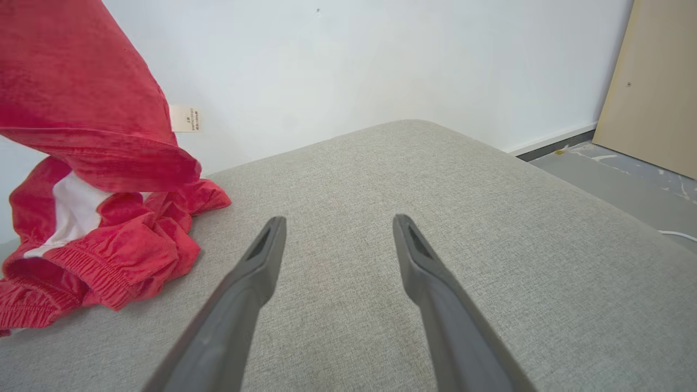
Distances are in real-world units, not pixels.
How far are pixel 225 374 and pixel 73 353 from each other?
0.236 meters

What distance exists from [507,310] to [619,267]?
0.096 meters

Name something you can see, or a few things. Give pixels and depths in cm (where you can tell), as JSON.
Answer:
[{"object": "garment", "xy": [82, 104]}, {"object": "tan board", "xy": [654, 92]}, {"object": "white wall", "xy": [381, 66], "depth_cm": 61.0}]

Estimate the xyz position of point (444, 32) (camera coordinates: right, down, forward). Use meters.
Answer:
(0.220, -0.431, 0.609)

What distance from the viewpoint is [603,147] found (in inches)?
33.48

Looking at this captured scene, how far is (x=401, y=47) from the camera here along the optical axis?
601 mm

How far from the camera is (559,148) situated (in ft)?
2.861

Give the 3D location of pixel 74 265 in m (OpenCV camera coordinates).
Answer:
(-0.198, 0.035, 0.181)

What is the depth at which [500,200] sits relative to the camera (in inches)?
10.05

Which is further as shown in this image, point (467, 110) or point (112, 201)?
point (467, 110)

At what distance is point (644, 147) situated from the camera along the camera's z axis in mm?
744

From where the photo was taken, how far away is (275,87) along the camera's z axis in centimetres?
57.2

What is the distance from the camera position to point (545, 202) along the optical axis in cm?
24.7

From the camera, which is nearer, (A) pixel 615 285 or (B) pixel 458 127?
(A) pixel 615 285

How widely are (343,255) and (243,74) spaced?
502mm

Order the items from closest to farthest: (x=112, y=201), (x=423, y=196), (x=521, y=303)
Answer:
1. (x=521, y=303)
2. (x=112, y=201)
3. (x=423, y=196)

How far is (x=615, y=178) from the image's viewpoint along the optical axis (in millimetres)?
717

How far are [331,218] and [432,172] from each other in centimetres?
13.5
